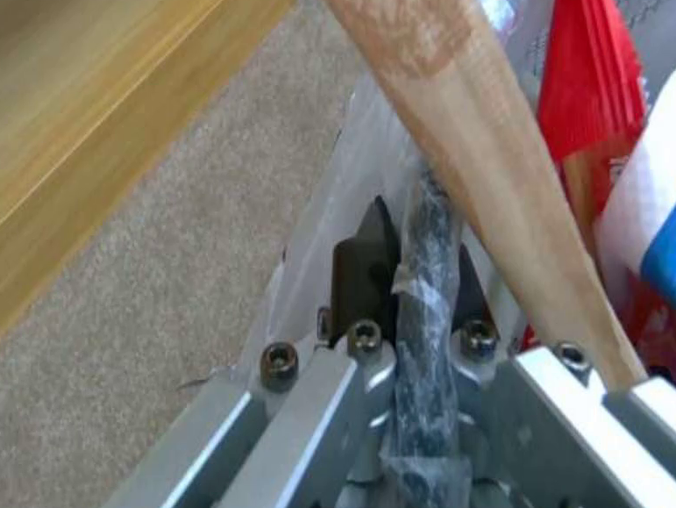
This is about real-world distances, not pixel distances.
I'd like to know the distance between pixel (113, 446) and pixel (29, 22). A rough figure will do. 392 mm
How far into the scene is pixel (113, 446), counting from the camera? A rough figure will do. 428 mm
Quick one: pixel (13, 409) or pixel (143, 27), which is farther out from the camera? pixel (143, 27)
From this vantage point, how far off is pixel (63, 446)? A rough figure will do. 426 mm
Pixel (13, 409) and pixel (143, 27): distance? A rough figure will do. 344 mm
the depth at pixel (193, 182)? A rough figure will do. 548 mm
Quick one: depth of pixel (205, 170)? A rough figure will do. 556 mm
